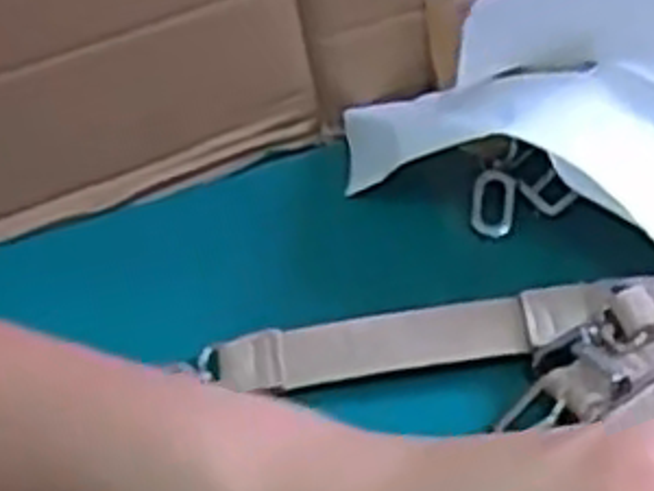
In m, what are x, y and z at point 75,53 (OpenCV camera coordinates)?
(-0.096, -0.074, 0.506)

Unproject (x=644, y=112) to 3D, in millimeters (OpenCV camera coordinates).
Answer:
(131, -55, 515)

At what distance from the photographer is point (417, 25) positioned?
54.7cm

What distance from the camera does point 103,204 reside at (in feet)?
1.802

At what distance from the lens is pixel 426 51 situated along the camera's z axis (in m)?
0.555

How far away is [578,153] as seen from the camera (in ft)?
1.583

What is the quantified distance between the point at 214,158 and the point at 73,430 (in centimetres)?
29.0

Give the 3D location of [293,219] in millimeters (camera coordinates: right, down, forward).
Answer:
(-14, -11, 538)

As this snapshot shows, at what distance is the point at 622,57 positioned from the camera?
20.76 inches

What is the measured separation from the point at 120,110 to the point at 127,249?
0.192ft

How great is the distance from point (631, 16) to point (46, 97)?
23.5 cm

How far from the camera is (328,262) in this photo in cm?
53.3

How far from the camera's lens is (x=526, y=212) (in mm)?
520

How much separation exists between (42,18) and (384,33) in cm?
14.1

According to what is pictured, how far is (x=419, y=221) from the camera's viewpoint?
1.723 feet

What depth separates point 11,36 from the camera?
49.4 centimetres

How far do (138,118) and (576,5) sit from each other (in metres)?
0.184
